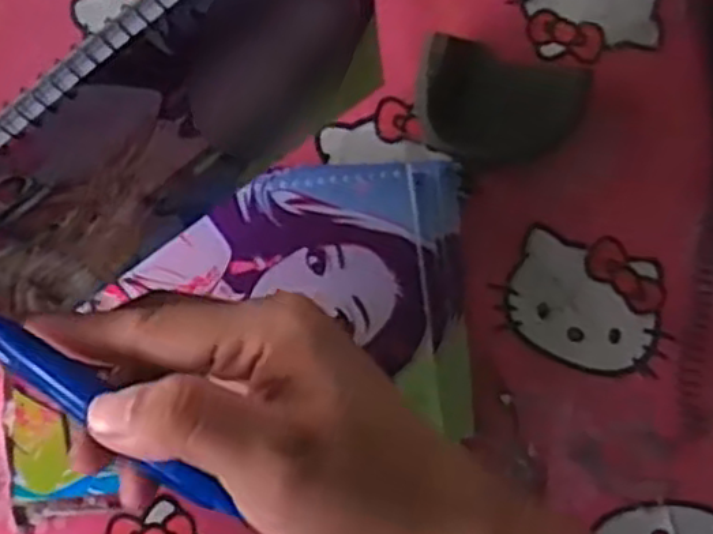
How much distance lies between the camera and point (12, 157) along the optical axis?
0.890 feet

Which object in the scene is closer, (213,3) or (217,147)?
(213,3)

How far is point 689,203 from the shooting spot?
49.8 cm

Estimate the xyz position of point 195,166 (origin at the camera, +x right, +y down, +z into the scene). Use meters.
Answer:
(-0.064, -0.040, 0.361)

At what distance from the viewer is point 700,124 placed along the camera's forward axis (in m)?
0.514

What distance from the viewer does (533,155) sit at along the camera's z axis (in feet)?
1.633

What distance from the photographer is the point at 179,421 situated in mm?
231

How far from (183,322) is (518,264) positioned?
10.32 inches

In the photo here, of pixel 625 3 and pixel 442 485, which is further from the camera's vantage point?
pixel 625 3

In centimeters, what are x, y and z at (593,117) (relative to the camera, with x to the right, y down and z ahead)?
(13.0, -8.2, 51.0)

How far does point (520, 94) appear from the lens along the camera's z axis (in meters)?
0.493

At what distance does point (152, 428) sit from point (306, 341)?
0.050 metres

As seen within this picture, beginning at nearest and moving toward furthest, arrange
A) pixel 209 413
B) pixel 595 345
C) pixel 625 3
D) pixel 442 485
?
pixel 209 413, pixel 442 485, pixel 595 345, pixel 625 3

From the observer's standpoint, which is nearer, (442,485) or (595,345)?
(442,485)

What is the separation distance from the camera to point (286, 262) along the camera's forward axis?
44.5cm

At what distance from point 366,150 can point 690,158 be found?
0.177 m

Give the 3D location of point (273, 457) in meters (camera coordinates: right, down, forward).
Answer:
(-0.022, 0.050, 0.237)

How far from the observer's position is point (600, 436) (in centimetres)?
46.7

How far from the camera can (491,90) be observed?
19.40 inches

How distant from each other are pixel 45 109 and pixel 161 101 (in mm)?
51

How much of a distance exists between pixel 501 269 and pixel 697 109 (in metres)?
0.146

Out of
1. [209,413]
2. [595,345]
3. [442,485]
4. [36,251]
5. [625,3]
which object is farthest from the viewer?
[625,3]

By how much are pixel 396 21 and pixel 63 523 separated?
0.324 m
